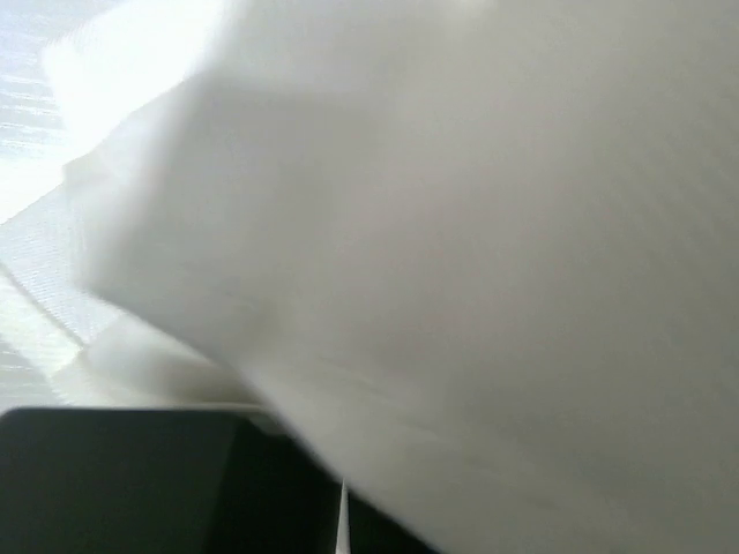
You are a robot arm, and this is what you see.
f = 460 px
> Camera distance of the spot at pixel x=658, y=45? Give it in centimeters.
I'd estimate 16.7 cm.
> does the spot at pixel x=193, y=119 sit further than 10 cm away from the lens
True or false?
True.
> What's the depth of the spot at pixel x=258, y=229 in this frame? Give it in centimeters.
Maybe 16.2 cm.
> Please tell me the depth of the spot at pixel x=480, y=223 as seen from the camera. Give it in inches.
Its depth is about 6.2 in.
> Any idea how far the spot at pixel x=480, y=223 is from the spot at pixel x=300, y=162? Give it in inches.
I get 2.7 in.
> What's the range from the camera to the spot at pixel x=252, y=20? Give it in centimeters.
Maybe 15.4 cm.
